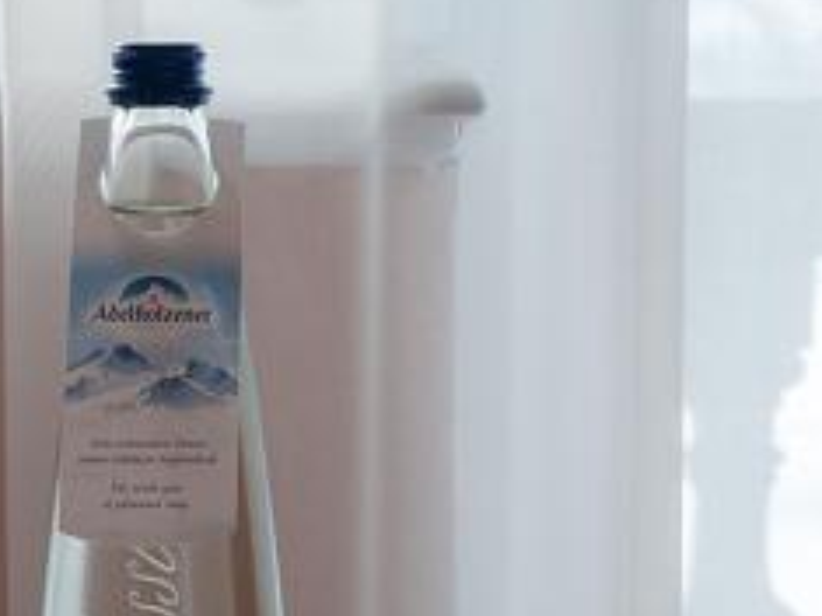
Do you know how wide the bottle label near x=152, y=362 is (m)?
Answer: 0.05m
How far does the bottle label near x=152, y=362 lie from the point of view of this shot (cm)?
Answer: 106cm
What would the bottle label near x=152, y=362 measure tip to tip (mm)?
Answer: 114mm
